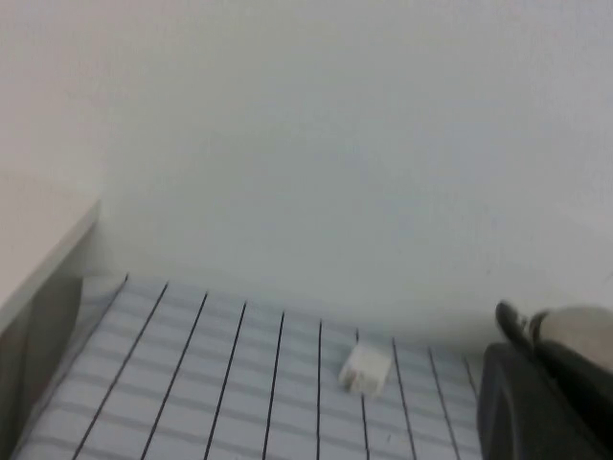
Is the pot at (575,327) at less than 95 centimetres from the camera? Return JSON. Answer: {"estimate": true}
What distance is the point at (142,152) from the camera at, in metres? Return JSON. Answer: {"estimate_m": 0.659}
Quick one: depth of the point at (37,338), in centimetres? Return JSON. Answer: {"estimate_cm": 81.0}
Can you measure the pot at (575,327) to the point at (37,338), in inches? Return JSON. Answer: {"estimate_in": 27.6}
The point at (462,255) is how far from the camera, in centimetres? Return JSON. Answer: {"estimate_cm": 69.5}
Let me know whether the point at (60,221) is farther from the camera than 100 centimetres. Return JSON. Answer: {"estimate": false}
